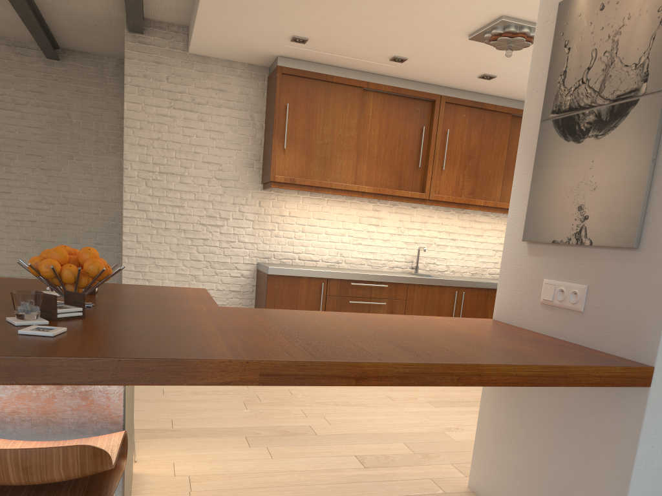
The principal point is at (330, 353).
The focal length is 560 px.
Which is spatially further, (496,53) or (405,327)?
(496,53)

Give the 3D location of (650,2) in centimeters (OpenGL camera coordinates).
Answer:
(111, 122, -196)

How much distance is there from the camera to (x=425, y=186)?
5.81m

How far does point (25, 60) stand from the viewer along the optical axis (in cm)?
622

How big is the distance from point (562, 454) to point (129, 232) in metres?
4.57

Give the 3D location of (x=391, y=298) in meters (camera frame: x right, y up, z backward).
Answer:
(0.62, 0.57, -5.79)

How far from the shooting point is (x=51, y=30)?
571cm

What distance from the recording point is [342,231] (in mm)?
6104

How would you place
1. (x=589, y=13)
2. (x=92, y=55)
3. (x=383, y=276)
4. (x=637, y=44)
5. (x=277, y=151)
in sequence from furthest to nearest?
(x=92, y=55) > (x=383, y=276) > (x=277, y=151) > (x=589, y=13) > (x=637, y=44)

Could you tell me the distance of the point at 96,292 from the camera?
2508 millimetres

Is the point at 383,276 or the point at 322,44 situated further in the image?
the point at 383,276

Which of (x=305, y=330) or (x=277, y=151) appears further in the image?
(x=277, y=151)

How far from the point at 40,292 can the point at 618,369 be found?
1.89 metres

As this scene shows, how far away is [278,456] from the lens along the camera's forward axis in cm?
323

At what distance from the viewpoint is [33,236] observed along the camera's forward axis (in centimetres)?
662

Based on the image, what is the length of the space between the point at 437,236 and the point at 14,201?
4.88m

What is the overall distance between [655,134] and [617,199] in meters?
0.24

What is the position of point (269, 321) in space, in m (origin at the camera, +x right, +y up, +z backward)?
(-0.24, 0.12, -2.17)

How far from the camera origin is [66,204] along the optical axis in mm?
6647

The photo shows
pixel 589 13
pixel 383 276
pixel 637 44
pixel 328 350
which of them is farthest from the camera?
pixel 383 276

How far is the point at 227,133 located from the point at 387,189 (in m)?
1.67

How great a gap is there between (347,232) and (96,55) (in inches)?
139

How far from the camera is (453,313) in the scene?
237 inches
